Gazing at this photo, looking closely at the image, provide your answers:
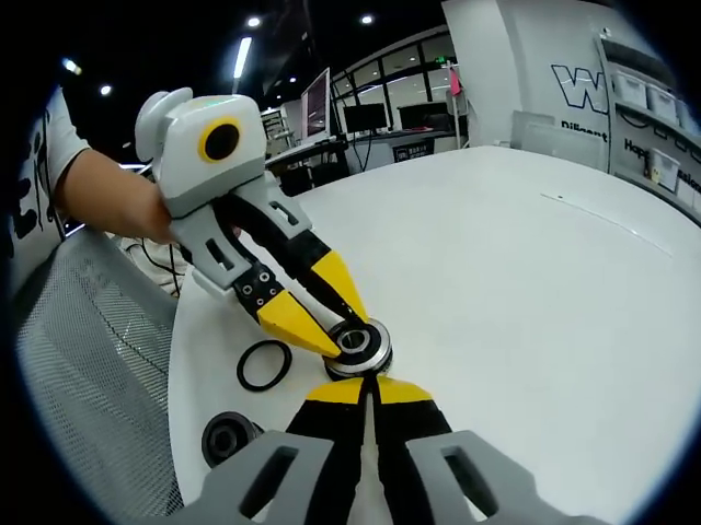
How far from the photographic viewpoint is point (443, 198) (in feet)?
1.129

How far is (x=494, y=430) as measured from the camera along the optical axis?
81 mm

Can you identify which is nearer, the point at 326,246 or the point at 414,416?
the point at 414,416

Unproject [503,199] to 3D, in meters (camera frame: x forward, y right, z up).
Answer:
(0.307, 0.225, 0.110)

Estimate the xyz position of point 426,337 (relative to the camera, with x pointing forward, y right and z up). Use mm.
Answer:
(144, 43, -45)

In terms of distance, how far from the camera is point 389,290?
7.53 inches

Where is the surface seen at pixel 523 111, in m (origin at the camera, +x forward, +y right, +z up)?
(1.406, 1.541, 1.509)

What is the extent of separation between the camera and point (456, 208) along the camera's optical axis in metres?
0.302

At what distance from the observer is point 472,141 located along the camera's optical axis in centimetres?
204.2

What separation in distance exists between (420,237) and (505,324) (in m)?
0.143

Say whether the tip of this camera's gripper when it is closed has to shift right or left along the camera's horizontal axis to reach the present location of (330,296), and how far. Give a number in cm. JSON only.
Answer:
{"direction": "left", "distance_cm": 2.3}

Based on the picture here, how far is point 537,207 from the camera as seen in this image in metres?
0.269

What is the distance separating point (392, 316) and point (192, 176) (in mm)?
152

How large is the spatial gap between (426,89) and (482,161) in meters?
3.389

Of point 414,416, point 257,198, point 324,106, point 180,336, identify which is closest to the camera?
point 414,416

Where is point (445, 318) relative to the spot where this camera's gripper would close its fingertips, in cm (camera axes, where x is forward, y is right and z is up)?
(2.8, 5.5, 2.7)

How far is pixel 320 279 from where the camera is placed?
13.4 cm

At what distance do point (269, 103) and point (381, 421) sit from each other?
221.20 inches

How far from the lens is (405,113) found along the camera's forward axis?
111.55 inches

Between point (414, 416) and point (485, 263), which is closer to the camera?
point (414, 416)

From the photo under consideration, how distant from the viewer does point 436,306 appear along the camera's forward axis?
0.164m

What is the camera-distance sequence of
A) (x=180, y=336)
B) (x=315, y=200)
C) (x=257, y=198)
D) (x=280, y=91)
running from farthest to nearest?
1. (x=280, y=91)
2. (x=315, y=200)
3. (x=180, y=336)
4. (x=257, y=198)

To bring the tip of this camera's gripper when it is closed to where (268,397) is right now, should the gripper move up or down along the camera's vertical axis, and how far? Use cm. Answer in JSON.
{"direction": "down", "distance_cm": 2.2}

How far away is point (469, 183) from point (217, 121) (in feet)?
1.428

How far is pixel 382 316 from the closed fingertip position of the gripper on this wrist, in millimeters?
51

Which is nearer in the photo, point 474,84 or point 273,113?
point 474,84

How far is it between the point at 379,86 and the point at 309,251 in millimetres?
4685
